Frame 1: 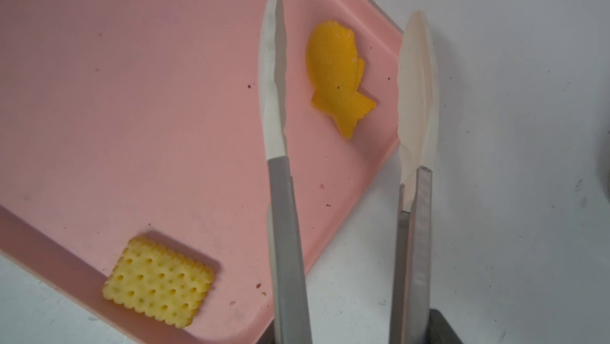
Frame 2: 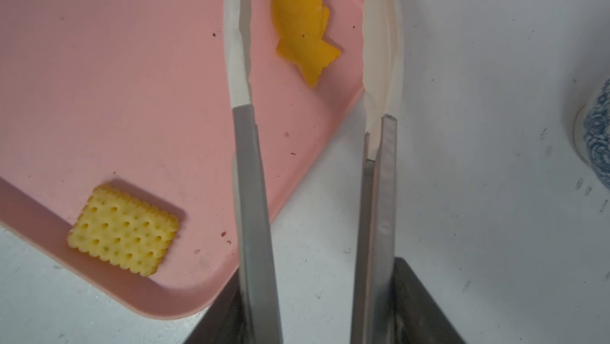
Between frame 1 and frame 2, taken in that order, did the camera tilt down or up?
Down.
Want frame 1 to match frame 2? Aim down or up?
Down.
